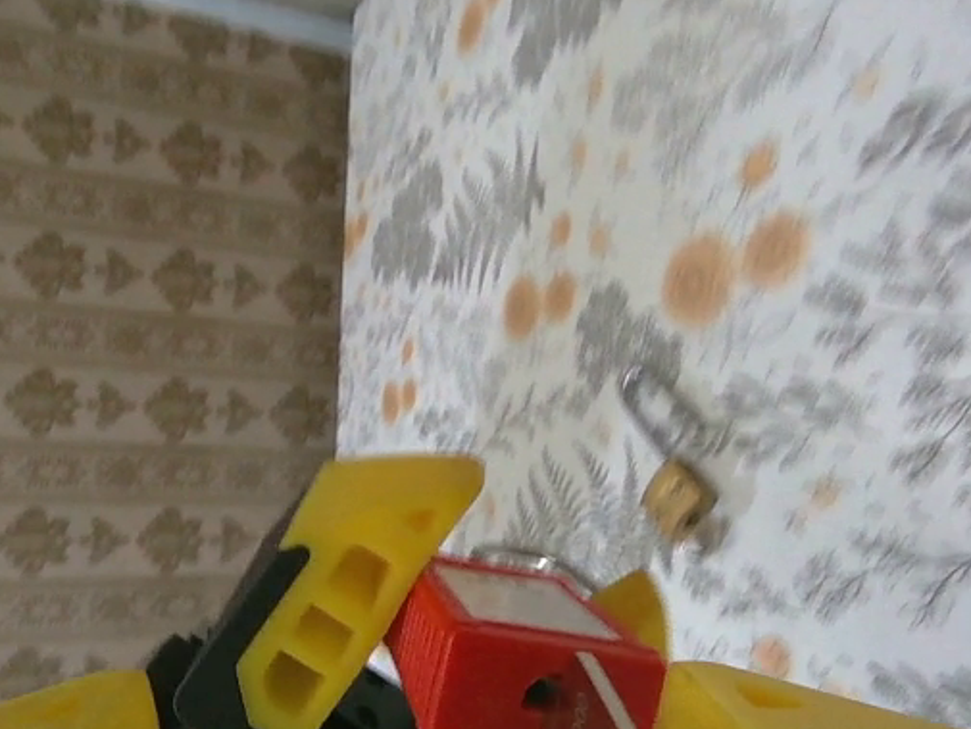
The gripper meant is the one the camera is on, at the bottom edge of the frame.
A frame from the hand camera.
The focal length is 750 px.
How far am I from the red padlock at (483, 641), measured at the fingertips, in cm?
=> I'd put it at 2.6 centimeters.
